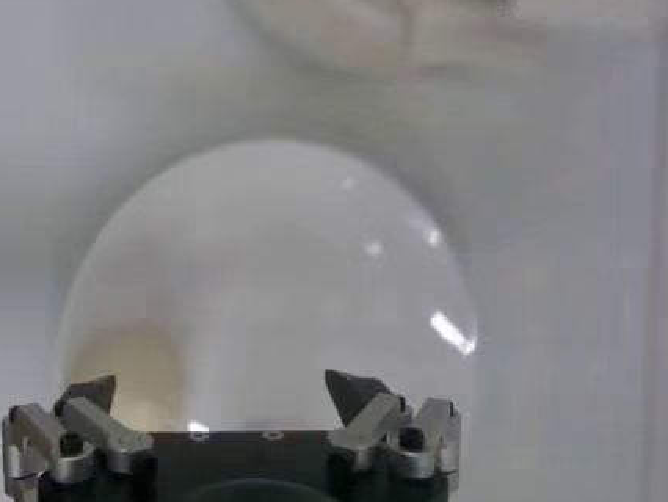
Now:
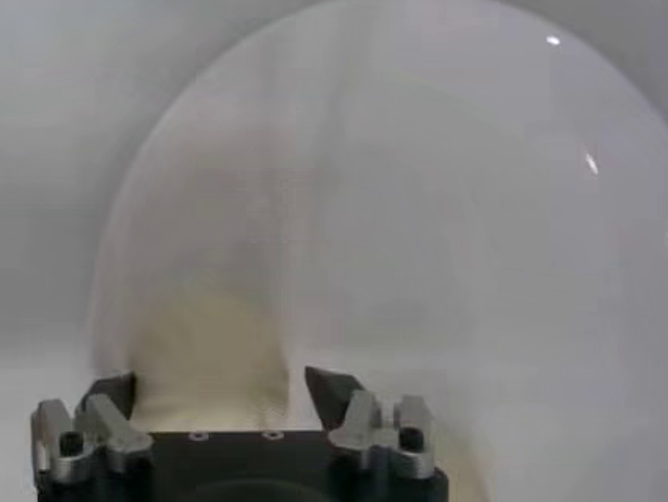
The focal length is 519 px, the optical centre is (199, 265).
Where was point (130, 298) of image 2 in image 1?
[87, 331]
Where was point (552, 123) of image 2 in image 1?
[381, 231]
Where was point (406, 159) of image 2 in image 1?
[284, 247]
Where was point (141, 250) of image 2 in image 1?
[97, 298]
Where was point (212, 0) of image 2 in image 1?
[160, 129]
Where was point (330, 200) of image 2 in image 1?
[230, 271]
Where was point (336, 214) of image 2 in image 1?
[233, 281]
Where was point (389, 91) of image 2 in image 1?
[274, 202]
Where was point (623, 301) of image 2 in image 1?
[423, 353]
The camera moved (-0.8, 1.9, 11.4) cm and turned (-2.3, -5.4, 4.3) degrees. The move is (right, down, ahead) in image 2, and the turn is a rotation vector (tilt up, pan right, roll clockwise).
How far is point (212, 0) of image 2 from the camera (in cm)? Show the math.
In image 1: (160, 129)
Lens distortion: small
Without the rotation = (160, 129) rotated by (2.3, 5.4, -4.3) degrees = (198, 109)
Disparity in y = 109 - 0 = 109 px
Pixels from centre = 109 - 265 = -156 px
Depth = (focal length * move down - pixels from centre * move ahead) / disparity = (519 * 1.9 - (-156) * 11.4) / 109 = (986.1 - (-1778.4)) / 109 = 2764.5 / 109 = 25.4 cm
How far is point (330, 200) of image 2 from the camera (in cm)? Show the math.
In image 1: (230, 271)
Lens distortion: small
Without the rotation = (230, 271) rotated by (2.3, 5.4, -4.3) degrees = (279, 246)
Disparity in x = 279 - 330 = -51 px
Pixels from centre = 279 - 199 = 80 px
Depth = (focal length * move right - pixels from centre * move ahead) / disparity = (519 * (-0.8) - 80 * 11.4) / (-51) = (-415.2 - 912) / (-51) = -1327.2 / (-51) = 26.0 cm
